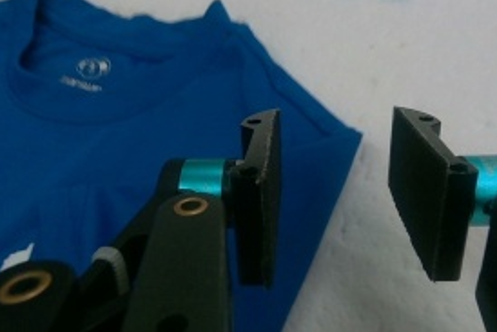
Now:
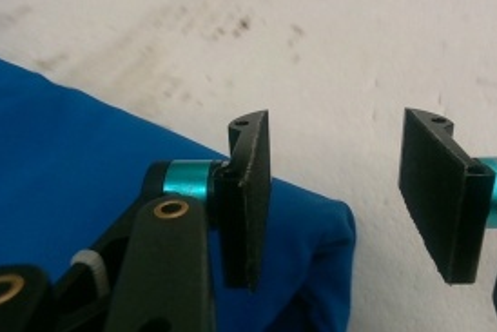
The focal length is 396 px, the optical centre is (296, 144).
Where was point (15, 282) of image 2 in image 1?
on the gripper
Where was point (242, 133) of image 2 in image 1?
on the gripper
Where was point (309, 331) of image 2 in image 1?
out of view
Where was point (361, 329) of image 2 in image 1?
out of view
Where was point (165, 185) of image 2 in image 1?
on the gripper
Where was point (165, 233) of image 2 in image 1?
on the gripper
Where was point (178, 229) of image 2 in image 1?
on the gripper
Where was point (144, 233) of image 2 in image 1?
on the gripper
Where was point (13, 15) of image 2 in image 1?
out of view
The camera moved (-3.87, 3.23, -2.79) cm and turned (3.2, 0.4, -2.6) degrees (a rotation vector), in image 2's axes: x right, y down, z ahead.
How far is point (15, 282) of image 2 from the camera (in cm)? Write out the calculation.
Match in image 1: it moves with the camera, so can't triangulate
Depth ≈ 5.5 cm
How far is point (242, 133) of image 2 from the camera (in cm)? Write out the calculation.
Match in image 1: it moves with the camera, so can't triangulate
Depth ≈ 9.6 cm
